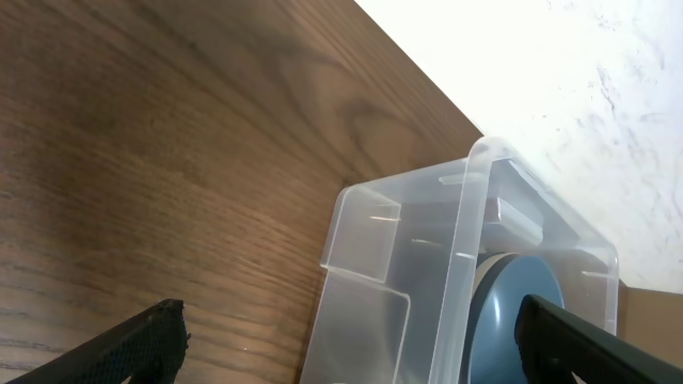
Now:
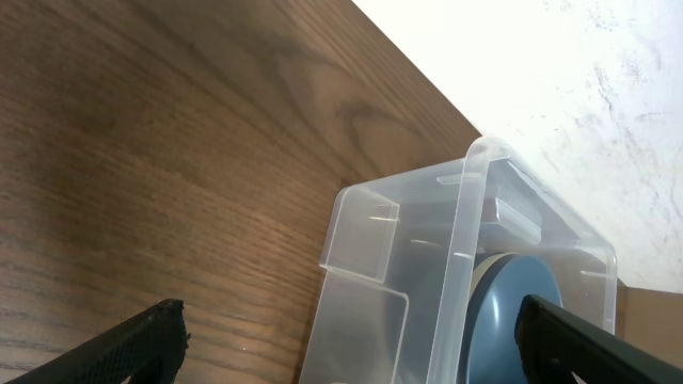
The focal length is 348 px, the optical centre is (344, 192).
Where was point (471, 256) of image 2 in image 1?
[473, 256]
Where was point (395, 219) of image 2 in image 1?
[396, 219]
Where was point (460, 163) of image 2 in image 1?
[462, 163]
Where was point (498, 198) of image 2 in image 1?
[500, 198]
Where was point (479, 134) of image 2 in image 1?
[481, 134]
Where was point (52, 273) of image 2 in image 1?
[53, 273]
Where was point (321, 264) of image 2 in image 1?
[322, 264]
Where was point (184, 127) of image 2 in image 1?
[185, 126]
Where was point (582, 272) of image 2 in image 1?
[583, 272]
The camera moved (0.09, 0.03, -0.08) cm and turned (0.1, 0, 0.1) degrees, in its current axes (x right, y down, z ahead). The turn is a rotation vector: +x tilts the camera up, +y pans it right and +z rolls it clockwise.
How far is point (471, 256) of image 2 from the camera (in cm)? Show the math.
Match in image 1: (473, 256)
Lens distortion: small
With the camera's turn undone = (473, 256) rotated by (-0.1, 0, -0.1) degrees = (473, 256)
Parallax in x = 473 − 471 = 2 px, too small to triangulate
Estimated depth ≈ 17.5 cm
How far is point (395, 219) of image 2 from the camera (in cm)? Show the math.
Match in image 1: (396, 219)
Lens distortion: small
With the camera's turn undone = (396, 219) rotated by (-0.1, 0, -0.1) degrees = (396, 220)
Parallax in x = 396 − 395 = 1 px, too small to triangulate
Estimated depth ≈ 32.8 cm
